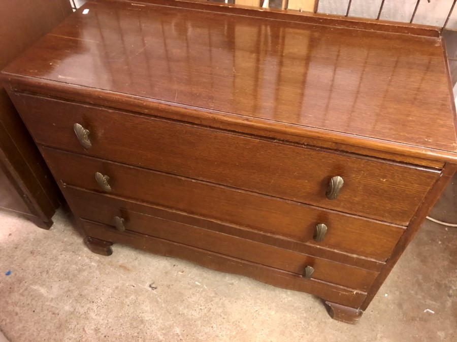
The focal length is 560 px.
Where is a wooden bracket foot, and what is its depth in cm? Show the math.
Pixel: (343, 312)
Edges: (325, 307), (359, 317)
Apparent size = √((359 − 325)² + (317 − 307)²) = 35 px
Physical size ≈ 9.5 cm
Depth = focal length × physical size ÷ apparent size = 560 × 9.5 ÷ 35 = 152.0 cm
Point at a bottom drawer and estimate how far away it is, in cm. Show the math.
Pixel: (249, 251)
Edges: (85, 221), (373, 280)
Apparent size = √((373 − 85)² + (280 − 221)²) = 294 px
Physical size ≈ 75.3 cm
Depth = focal length × physical size ÷ apparent size = 560 × 75.3 ÷ 294 = 143.4 cm
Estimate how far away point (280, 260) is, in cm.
141.7
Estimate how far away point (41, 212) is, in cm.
169.2
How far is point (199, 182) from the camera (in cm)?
128.0
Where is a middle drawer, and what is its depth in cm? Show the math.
Pixel: (228, 205)
Edges: (45, 160), (396, 243)
Apparent size = √((396 − 45)² + (243 − 160)²) = 361 px
Physical size ≈ 84.6 cm
Depth = focal length × physical size ÷ apparent size = 560 × 84.6 ÷ 361 = 131.2 cm
